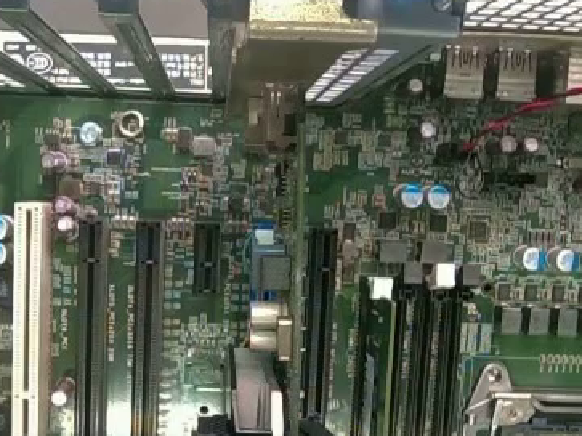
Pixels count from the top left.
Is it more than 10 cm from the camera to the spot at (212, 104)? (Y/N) Y
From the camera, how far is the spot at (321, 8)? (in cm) approx. 12 cm
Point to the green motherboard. (199, 209)
